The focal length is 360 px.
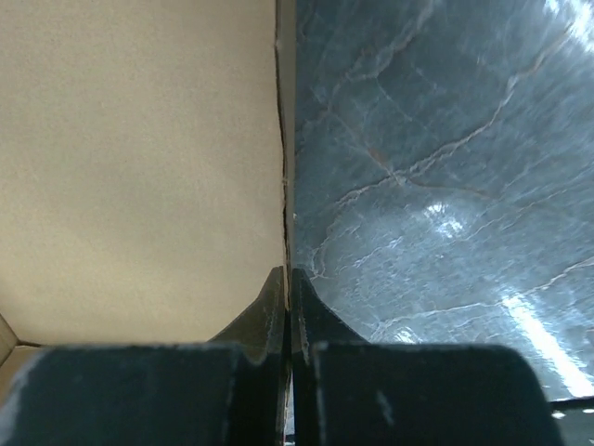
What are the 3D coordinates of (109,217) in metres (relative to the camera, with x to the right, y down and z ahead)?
(-0.098, -0.003, 0.189)

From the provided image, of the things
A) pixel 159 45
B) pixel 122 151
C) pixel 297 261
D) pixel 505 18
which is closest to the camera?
pixel 505 18

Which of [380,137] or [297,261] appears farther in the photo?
[297,261]

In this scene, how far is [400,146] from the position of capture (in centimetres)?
13.9

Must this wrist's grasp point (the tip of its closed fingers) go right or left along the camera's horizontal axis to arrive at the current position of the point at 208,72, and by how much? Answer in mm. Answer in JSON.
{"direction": "left", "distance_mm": 32}

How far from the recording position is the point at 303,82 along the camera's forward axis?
5.54 inches

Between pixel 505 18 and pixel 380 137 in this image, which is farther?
pixel 380 137

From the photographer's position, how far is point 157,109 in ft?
0.50

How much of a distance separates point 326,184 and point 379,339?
9.4cm

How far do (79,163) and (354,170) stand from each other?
130 millimetres

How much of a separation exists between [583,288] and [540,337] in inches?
1.23

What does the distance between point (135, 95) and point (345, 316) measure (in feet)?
0.49

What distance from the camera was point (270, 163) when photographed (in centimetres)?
16.0

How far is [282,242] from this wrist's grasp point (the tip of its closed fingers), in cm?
3.6

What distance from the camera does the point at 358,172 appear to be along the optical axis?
0.15 metres

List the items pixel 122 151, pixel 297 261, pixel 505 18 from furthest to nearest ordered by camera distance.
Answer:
pixel 297 261, pixel 122 151, pixel 505 18

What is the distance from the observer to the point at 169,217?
0.602ft

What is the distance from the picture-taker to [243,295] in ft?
0.68

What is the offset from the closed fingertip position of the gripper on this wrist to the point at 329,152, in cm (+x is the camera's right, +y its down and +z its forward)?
(1.6, -5.1, 0.3)

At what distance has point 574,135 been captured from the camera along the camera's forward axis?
11.5 centimetres

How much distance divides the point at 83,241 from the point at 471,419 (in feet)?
0.71

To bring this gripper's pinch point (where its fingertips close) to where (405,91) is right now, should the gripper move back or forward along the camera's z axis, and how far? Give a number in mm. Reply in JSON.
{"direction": "back", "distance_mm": 21}

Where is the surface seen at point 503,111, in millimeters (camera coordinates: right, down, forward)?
(69, -38, 120)

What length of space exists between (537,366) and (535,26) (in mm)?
144

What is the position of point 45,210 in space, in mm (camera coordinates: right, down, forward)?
(-133, -7, 191)

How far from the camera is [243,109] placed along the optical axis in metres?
0.15

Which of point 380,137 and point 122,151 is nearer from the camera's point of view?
point 380,137
